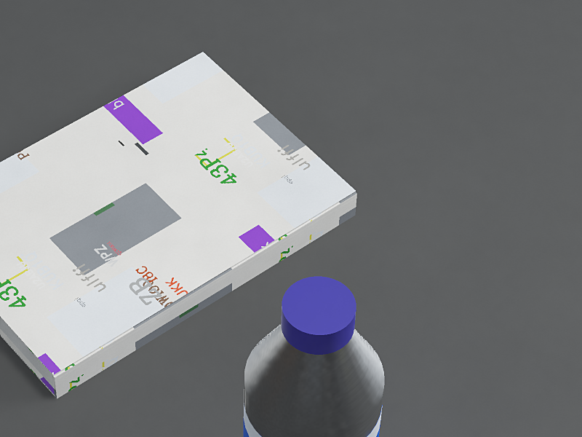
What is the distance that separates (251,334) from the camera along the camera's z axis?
983 millimetres

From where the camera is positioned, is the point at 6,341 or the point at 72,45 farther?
the point at 72,45

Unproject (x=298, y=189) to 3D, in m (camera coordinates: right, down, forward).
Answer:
(0.004, -0.015, 1.022)

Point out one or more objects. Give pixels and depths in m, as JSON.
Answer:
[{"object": "book", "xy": [150, 218], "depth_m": 1.006}]

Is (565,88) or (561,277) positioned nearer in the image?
(561,277)

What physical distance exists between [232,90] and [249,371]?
276 millimetres

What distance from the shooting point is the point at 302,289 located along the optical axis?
2.620 feet

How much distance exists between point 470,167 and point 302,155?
93 mm

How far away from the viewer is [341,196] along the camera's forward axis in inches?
40.16

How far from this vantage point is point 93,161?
3.383ft

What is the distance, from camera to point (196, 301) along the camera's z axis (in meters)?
0.98

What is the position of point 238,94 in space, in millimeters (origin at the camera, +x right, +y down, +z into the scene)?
(-28, -67, 1066)

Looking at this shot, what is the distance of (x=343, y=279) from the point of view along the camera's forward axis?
100.8 centimetres

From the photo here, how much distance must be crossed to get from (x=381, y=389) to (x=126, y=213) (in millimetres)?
232

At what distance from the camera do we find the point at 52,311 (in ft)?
3.17

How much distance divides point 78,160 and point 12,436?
6.44 inches

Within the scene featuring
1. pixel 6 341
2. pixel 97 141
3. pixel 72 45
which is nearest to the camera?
pixel 6 341

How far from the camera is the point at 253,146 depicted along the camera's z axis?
1.04m
